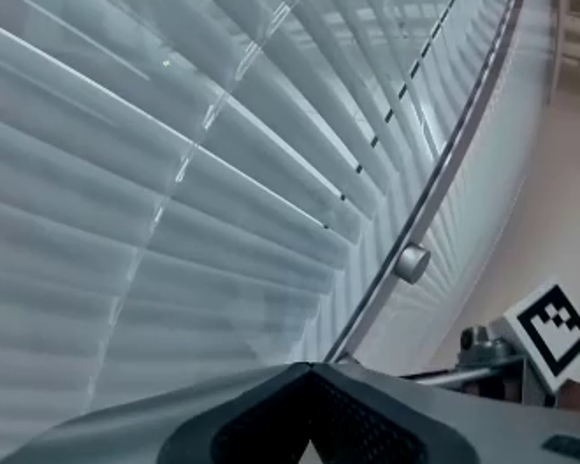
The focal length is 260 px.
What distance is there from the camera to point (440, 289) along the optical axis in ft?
1.831

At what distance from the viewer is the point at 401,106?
0.175 meters

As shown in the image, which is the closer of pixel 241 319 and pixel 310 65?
pixel 310 65

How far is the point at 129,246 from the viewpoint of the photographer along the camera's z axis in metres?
0.100

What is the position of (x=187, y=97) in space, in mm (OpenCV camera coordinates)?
(-41, -52, 94)

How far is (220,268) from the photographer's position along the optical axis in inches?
5.28

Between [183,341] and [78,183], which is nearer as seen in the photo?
[78,183]

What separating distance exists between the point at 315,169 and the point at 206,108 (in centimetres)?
7.2

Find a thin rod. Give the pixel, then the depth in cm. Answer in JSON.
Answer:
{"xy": [464, 120], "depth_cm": 19.0}

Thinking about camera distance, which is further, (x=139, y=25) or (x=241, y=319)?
(x=241, y=319)

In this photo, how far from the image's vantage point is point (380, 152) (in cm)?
18.1

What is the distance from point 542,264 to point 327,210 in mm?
1544

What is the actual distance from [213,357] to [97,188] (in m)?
0.119

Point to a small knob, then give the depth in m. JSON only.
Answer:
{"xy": [412, 261], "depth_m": 0.193}

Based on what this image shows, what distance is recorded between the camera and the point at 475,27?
0.187 meters

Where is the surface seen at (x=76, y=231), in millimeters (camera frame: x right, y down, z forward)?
(-80, 0, 85)

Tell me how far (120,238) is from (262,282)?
85 millimetres

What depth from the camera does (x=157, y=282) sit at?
0.113 m

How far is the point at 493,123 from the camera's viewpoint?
14.46 inches
